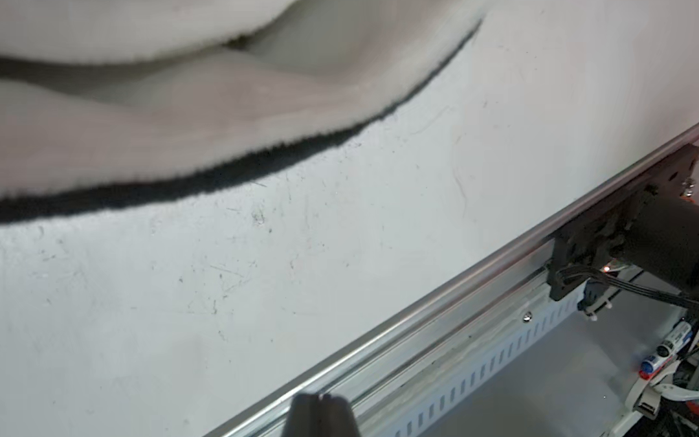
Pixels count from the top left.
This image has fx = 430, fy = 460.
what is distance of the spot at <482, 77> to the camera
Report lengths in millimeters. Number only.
214
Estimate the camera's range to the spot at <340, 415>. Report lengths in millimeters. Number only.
89
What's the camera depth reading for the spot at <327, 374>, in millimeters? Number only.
248
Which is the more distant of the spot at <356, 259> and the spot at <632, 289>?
spot at <632, 289>
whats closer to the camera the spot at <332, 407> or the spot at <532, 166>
spot at <332, 407>
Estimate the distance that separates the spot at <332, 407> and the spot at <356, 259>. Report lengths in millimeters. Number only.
132
